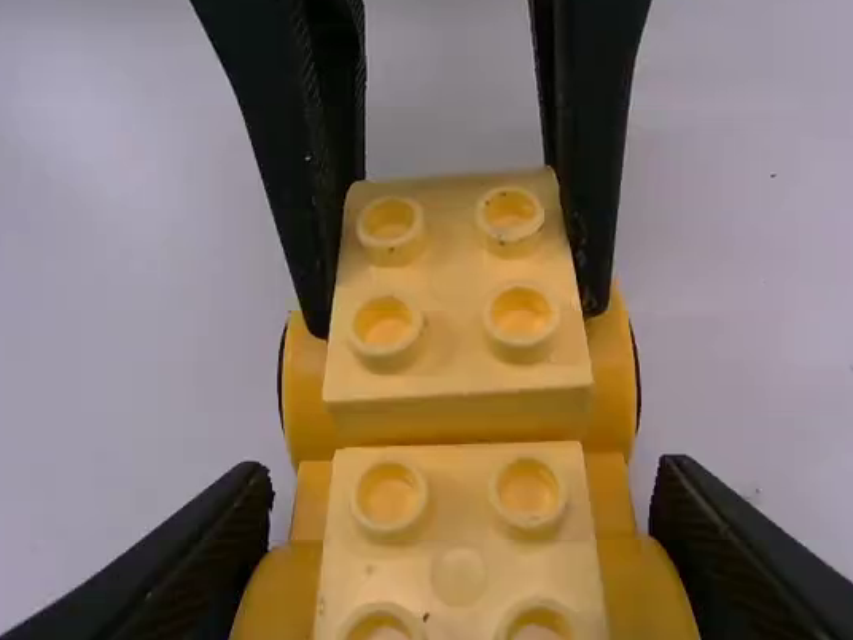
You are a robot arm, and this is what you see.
how far from the vehicle at (459,527) are the gripper tips right now
Tell me briefly.
Answer:
I'd put it at 2.8 cm.
